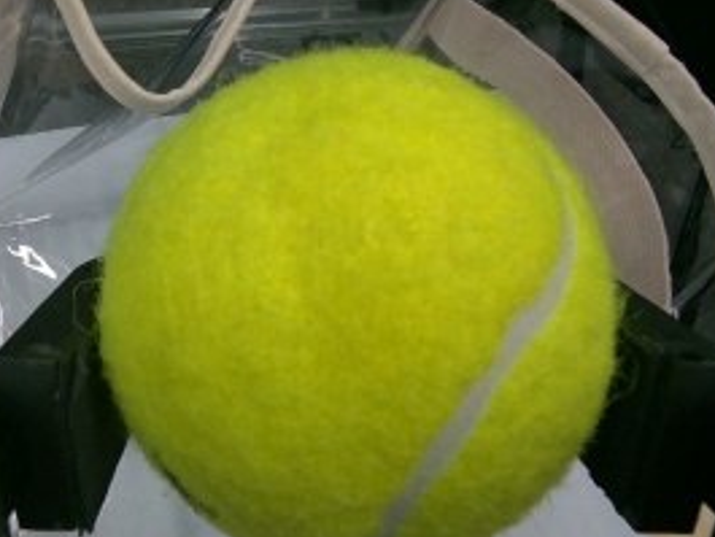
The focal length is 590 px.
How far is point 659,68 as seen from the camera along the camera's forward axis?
0.216m

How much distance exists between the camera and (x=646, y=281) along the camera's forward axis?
22.6 centimetres

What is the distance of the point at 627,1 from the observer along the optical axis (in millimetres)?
1459

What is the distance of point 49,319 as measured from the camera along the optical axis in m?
0.074

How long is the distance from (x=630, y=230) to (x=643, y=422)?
182 millimetres

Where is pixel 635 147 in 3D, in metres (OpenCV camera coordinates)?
(0.627, -0.278, 1.415)

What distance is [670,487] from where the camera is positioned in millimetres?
78

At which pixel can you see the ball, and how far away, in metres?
[349, 303], 0.053 metres

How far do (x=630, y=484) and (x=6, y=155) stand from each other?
372mm

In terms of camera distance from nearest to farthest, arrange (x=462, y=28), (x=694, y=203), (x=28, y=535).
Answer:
(x=462, y=28) < (x=28, y=535) < (x=694, y=203)

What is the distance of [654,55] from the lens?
0.214 m

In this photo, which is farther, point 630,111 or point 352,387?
point 630,111

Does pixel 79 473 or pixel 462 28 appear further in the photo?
pixel 462 28

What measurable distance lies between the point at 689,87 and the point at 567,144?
5.0 cm

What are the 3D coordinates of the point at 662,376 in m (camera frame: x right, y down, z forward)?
(0.036, 0.013, 0.075)

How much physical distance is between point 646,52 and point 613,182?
0.053 m

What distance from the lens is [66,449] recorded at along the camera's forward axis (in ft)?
0.217

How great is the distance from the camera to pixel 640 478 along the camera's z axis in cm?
7.8
